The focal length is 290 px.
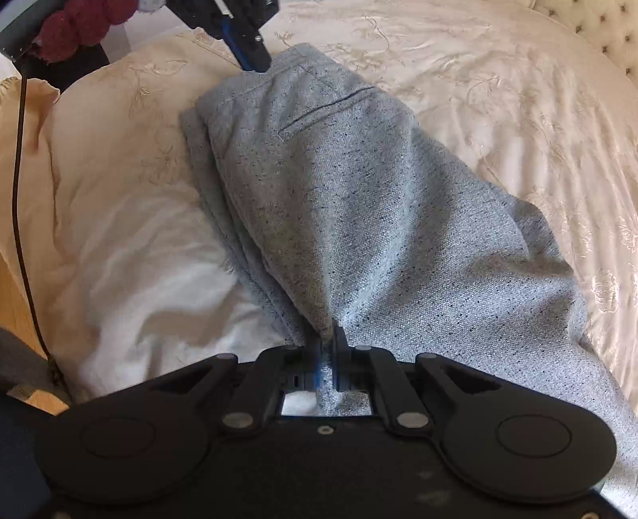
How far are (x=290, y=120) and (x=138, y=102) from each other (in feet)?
0.681

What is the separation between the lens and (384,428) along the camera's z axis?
2.17 inches

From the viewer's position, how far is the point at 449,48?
36.3 cm

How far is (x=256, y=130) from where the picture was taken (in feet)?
0.672

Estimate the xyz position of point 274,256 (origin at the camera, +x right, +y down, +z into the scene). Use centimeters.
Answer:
(-2.8, -0.4, 15.8)

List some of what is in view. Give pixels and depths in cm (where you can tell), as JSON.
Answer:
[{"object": "cream pillow", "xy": [119, 179], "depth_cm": 21.3}, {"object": "black cable", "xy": [14, 199]}, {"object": "cream bedspread", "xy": [498, 100], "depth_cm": 30.2}, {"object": "tufted headboard", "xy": [598, 31]}]

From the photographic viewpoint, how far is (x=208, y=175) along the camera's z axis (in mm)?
219

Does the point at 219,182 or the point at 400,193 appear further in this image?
the point at 219,182

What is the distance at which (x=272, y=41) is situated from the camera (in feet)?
1.040

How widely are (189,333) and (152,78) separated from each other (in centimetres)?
31.8

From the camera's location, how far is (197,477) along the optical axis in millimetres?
38

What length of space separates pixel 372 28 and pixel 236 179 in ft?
1.245

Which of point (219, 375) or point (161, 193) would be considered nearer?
point (219, 375)

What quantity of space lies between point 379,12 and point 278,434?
2.071 feet

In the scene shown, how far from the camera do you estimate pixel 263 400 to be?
64mm

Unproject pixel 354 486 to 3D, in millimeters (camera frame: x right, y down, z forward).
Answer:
(4, 37, 39)

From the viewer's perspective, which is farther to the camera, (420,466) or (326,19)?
(326,19)

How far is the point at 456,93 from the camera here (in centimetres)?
29.1
